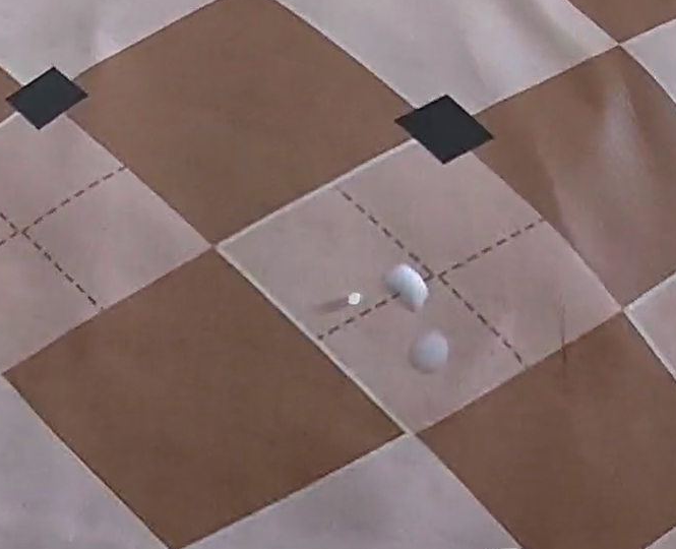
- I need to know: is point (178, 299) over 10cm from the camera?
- yep
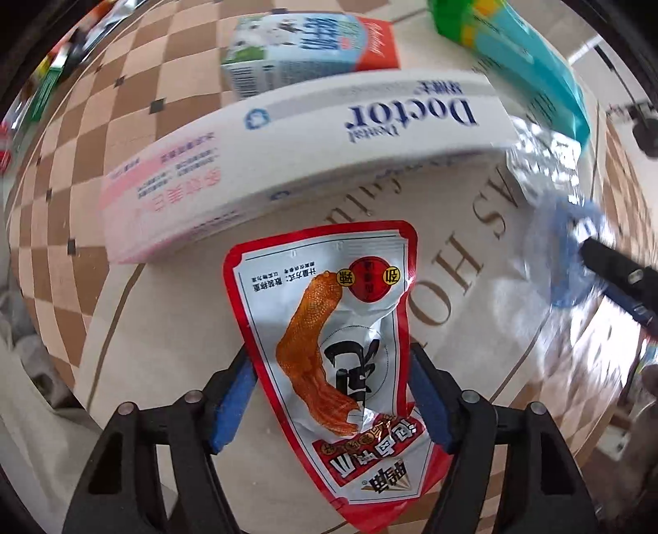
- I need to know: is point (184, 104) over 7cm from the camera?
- yep
